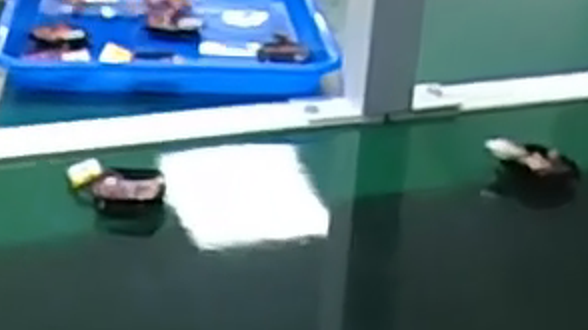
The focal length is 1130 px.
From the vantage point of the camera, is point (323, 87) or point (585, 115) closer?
point (323, 87)

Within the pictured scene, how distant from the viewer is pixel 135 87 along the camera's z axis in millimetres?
782

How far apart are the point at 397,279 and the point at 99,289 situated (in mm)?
298

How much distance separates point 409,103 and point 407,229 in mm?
98

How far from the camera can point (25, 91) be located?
786 millimetres

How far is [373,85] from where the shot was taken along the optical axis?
30.28 inches

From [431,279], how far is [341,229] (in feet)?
0.268

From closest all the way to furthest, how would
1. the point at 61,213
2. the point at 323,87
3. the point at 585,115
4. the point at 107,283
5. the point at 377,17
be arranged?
the point at 61,213
the point at 377,17
the point at 323,87
the point at 107,283
the point at 585,115

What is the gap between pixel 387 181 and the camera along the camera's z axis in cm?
80.7

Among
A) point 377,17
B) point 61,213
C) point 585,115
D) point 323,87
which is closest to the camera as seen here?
point 61,213

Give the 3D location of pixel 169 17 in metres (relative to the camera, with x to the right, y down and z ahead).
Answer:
(-0.099, -0.117, 0.892)

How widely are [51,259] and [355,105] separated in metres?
0.360

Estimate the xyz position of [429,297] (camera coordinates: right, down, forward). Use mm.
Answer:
(102, 100, 851)

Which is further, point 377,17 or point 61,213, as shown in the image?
point 377,17

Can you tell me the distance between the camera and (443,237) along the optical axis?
2.729ft

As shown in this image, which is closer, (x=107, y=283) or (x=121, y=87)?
(x=121, y=87)

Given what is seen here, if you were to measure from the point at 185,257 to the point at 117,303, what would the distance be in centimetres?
8.0

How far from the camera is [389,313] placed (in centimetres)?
84.6

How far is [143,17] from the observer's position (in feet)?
2.947

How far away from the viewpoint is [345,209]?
0.808 meters

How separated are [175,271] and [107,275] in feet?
0.213

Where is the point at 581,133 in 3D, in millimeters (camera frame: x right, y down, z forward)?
(280, -31, 1105)

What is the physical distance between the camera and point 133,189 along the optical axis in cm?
63.8
